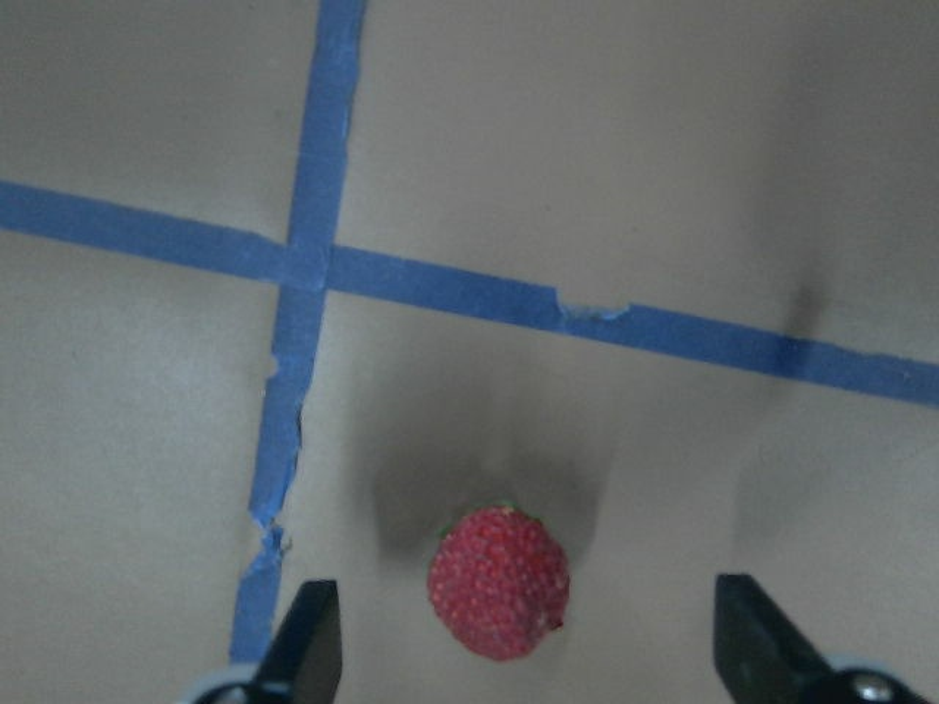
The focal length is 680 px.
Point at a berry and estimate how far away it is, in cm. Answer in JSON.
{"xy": [496, 580], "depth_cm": 13.7}
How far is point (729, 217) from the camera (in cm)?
14.4
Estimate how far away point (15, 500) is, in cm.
15.6
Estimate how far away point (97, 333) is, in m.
0.15
